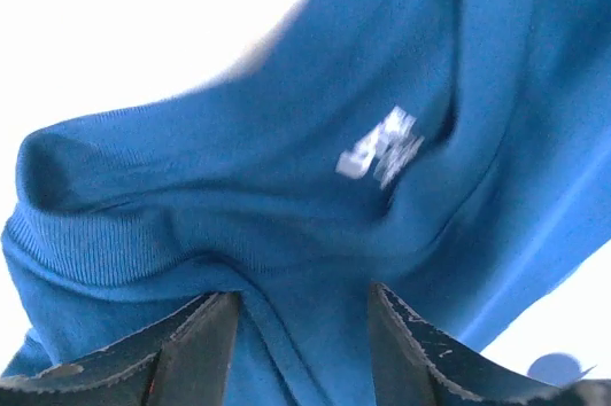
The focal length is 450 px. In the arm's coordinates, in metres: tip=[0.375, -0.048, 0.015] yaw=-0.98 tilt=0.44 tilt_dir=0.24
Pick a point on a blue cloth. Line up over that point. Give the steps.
Blue cloth: pixel (539, 73)
Spot straight below the gripper: (299, 286)
Offset right in the image ≈ 0.070 m
Offset up in the image ≈ 0.069 m
Image right, in the arm's axes = (cos(yaw), sin(yaw)) = (cos(-0.98), sin(-0.98)) = (0.557, -0.830)
Image up, in the arm's axes = (-sin(yaw), cos(yaw)) = (0.830, 0.557)
Move = offset right × image right + offset up × image up = 0.070 × (0.557, -0.830) + 0.069 × (0.830, 0.557) = (0.096, -0.020) m
Target = tip + move = (0.375, -0.048) + (0.096, -0.020) = (0.471, -0.068) m
Length of the move = √(0.096² + (-0.020)²) = 0.098 m
Lined up before the move (within 0.02 m)? 0.098 ≥ 0.02, so no
